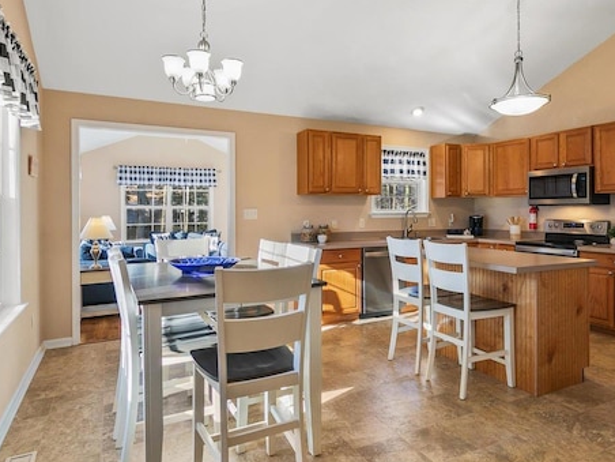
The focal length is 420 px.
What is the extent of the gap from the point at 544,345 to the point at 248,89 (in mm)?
3564

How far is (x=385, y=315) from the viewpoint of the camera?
496 centimetres

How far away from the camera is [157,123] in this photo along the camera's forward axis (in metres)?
4.33

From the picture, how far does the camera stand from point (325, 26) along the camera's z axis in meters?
3.78

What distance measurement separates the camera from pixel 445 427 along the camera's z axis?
245 centimetres

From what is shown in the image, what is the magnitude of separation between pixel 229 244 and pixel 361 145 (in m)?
1.96

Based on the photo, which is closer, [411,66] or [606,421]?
[606,421]

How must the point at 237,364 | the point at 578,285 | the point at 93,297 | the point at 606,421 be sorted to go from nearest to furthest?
1. the point at 237,364
2. the point at 606,421
3. the point at 578,285
4. the point at 93,297

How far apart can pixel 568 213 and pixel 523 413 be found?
10.6ft

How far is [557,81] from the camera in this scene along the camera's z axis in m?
4.94

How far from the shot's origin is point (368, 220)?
5.54 metres

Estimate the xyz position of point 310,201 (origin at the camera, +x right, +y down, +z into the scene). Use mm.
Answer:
(47, -373, 5112)

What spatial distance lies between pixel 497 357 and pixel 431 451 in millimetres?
1100

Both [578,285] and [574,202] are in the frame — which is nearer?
[578,285]

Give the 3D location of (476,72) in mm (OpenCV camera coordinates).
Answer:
(1954, -1824, 4720)

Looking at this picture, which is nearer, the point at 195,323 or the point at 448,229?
the point at 195,323

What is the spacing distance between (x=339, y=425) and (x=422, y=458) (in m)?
0.52

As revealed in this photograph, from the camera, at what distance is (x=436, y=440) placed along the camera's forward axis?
2.31 m

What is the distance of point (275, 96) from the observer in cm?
460

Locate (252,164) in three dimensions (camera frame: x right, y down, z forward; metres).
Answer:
(-0.62, -0.76, 4.76)

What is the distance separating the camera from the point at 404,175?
5691 mm

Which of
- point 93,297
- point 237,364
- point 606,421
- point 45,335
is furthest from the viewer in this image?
point 93,297

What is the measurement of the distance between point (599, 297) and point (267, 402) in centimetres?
357
